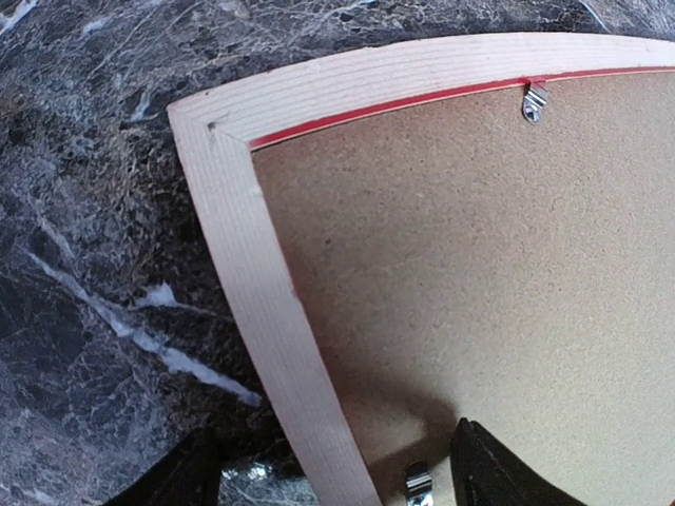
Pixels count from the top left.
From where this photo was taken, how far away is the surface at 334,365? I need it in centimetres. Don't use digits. ten centimetres
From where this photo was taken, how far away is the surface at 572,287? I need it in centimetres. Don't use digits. ten centimetres
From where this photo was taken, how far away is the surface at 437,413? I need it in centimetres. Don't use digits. ten centimetres
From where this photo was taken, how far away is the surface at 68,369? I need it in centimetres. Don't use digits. nine centimetres
